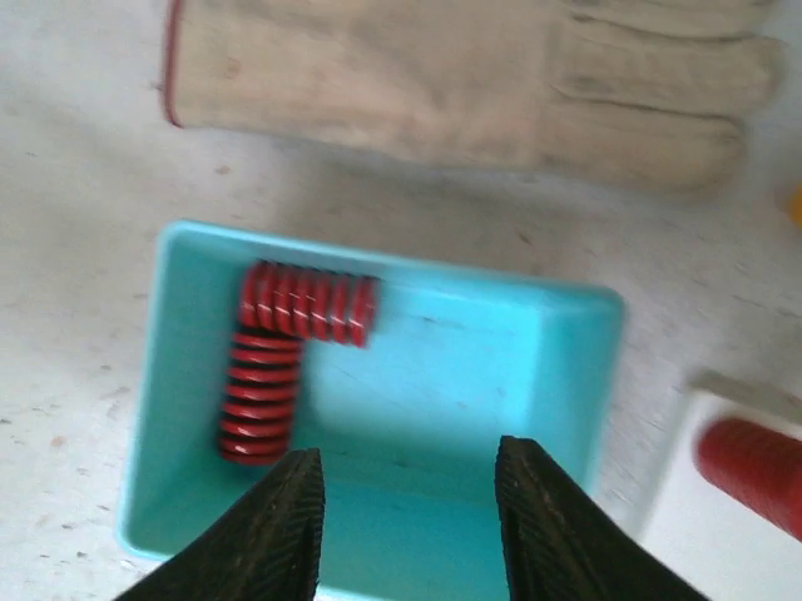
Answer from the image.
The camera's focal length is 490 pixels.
[request] how much do i slide the jaws over and up or down so they're lined up on the glove at [630, 93]
Measure in inches. Roughly is fine. Leave out the unit. Count left and up as positive.
[reply] -3, 2
[request] How far do the fingertips need to slide left or right to match up with the large red spring at [291, 306] (inches)? Roughly is fine. Leave out the unit. Positive means left.
[reply] 2
[request] tcp to the large red spring at [291, 306] along the approach axis, how far
Measure in inches. Roughly is fine. Leave out the unit.
[reply] 4
[request] How far should I advance the hand so its fingertips are level with the glove at [630, 93] (inches)? Roughly is fine. Leave out the unit.
[reply] 5
